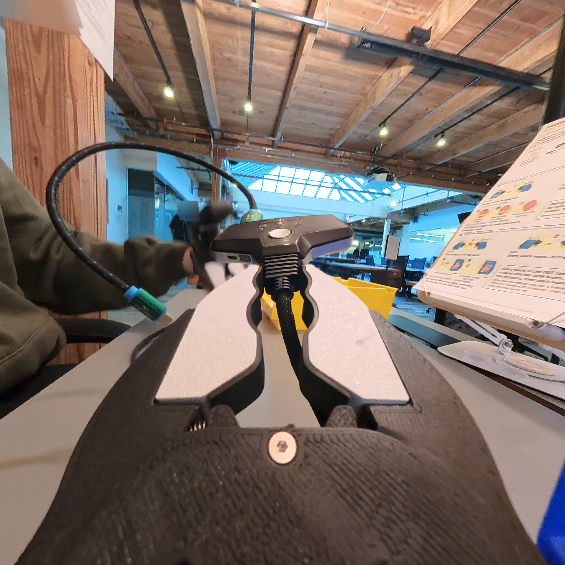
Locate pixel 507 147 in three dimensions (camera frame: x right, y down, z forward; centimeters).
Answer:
(446.0, -267.5, 470.0)

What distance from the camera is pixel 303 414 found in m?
0.24

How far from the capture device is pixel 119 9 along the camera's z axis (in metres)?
2.70

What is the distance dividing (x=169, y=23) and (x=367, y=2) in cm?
225.6

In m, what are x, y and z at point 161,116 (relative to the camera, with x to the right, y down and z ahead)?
(-2.429, -3.312, 4.743)

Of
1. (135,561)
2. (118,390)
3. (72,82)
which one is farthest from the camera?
(72,82)

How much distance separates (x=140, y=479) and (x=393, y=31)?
4068mm

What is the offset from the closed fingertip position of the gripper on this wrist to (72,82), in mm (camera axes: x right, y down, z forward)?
(-638, -599, 576)

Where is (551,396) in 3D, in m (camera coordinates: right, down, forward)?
(0.366, 0.155, 0.323)

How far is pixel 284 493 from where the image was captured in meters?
0.04

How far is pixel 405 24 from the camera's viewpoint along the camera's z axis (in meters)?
2.58

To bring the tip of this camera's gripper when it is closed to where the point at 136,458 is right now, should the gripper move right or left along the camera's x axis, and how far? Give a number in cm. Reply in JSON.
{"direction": "left", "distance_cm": 3.2}

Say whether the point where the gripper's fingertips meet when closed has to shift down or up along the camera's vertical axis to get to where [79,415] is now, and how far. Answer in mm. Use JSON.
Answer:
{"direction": "down", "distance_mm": 129}

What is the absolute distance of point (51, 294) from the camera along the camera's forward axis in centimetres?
39.5

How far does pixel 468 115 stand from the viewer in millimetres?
3966

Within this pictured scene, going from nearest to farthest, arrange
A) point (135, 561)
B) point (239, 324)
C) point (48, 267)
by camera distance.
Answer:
point (135, 561) < point (239, 324) < point (48, 267)

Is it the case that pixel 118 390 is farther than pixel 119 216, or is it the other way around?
pixel 119 216

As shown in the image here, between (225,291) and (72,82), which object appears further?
(72,82)

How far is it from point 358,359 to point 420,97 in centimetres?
510.2

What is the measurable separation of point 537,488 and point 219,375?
275mm

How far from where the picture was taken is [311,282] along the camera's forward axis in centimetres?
11.1

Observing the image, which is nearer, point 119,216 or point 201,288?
point 201,288

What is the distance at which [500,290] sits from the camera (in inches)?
13.94

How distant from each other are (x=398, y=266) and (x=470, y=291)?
372.2cm

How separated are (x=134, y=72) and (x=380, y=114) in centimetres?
406.8

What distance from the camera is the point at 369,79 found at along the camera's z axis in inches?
134.73

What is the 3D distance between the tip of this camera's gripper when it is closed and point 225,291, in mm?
49
